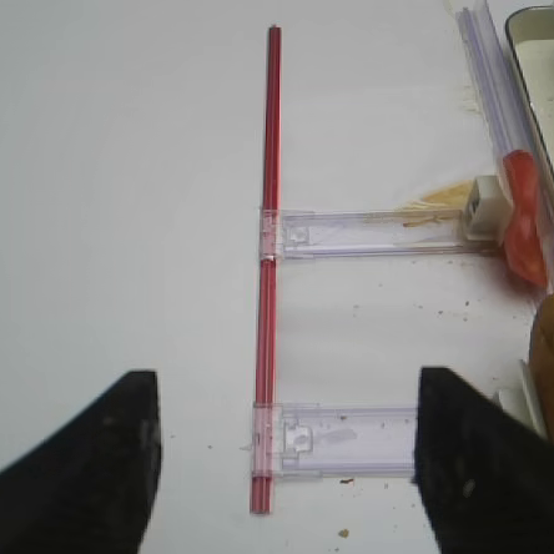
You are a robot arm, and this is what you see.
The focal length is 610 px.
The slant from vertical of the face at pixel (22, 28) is 90 deg.
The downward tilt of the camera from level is 56 deg.
